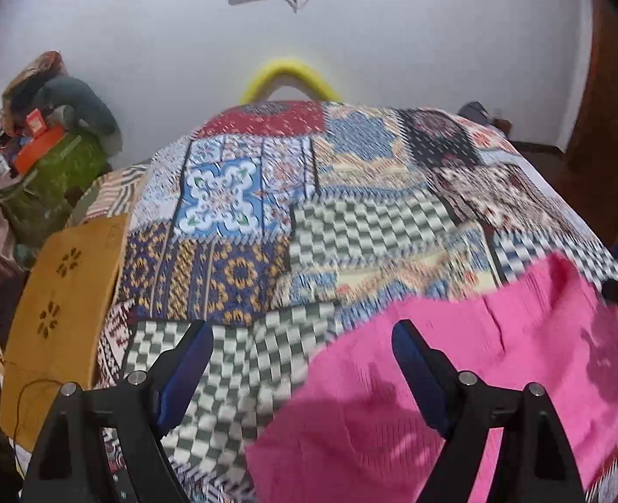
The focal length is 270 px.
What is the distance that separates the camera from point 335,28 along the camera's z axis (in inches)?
33.62

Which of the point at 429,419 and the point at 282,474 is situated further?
the point at 282,474

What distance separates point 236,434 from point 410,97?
1.473 metres

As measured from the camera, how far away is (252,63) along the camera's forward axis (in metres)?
0.943

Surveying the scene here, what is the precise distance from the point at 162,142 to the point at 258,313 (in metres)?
1.258

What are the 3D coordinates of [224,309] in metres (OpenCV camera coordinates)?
(-0.102, 0.071, 0.308)

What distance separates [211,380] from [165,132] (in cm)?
128.7

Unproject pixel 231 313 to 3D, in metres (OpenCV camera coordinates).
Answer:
(-0.094, 0.075, 0.309)

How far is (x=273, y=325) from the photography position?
10.40 inches

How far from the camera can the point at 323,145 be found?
1.424 feet

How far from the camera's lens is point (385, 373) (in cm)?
17.5

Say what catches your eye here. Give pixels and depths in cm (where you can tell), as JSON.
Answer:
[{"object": "pink knit sweater", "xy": [397, 436], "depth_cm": 14.0}, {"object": "yellow wooden side table", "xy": [63, 321]}, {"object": "patchwork bedspread", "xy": [345, 215], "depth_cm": 34.3}]

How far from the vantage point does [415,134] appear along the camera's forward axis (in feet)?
1.459

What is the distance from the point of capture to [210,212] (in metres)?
0.382

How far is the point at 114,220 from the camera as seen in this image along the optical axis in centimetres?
45.5

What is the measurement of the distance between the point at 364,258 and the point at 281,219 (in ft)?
0.434

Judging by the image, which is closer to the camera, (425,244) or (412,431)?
(412,431)

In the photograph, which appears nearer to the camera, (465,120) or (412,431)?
(412,431)
